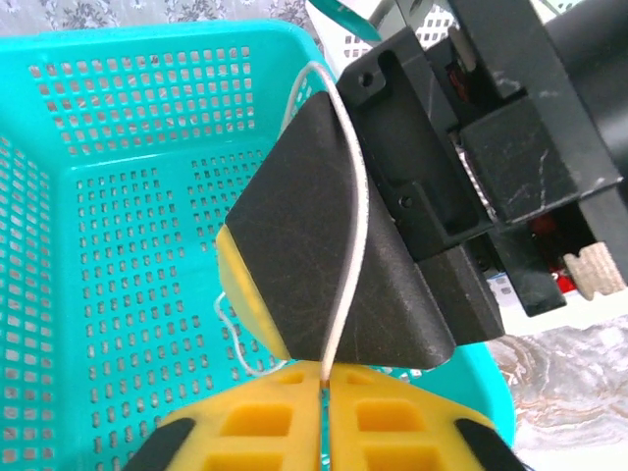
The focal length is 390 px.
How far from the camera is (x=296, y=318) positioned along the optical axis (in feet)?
0.288

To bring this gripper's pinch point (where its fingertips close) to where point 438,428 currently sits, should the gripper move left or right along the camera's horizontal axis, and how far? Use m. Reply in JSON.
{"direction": "right", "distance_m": 0.018}

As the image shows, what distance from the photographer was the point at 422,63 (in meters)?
0.075

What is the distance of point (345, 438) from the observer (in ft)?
0.192

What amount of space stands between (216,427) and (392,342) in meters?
0.037

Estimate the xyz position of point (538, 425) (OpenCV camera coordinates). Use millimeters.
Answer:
(161, 139, 280)

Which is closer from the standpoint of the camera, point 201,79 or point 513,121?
point 513,121

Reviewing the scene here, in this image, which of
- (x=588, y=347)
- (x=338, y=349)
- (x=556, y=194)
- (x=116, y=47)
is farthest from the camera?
(x=588, y=347)

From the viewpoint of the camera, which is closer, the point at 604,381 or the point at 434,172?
the point at 434,172

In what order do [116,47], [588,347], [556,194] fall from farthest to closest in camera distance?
1. [588,347]
2. [116,47]
3. [556,194]

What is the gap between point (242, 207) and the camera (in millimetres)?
89

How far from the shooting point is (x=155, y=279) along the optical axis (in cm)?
29.6

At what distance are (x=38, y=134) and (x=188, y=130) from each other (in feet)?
0.384

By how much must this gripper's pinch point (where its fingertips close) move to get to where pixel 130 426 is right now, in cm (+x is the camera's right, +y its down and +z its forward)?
(-12.1, 8.7, 15.0)

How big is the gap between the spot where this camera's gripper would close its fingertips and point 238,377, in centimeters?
19.4

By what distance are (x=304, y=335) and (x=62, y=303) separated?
26.2 centimetres

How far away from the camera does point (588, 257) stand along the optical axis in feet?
0.227

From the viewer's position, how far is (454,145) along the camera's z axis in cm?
7.7

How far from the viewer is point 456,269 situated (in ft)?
0.256

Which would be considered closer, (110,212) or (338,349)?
(338,349)

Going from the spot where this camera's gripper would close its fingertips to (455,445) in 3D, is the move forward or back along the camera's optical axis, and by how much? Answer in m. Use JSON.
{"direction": "back", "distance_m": 0.037}

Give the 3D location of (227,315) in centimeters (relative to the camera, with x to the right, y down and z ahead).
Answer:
(-6.9, 6.0, 28.9)

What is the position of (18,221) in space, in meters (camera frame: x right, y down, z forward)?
(-0.207, -0.010, 0.262)

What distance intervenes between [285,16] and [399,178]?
1.500 feet

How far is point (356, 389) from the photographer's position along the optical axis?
0.243 ft

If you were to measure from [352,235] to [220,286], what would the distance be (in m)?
0.241

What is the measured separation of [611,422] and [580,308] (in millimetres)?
149
